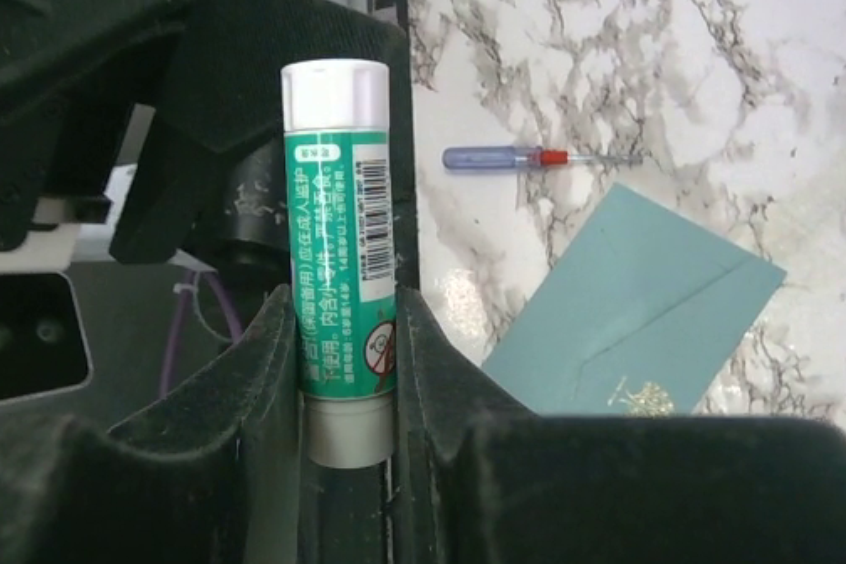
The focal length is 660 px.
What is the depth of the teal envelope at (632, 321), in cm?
37.3
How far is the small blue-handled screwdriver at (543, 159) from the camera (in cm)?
43.7
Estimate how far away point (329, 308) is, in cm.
11.5
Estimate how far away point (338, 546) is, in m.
0.41
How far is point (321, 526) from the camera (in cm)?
41.3
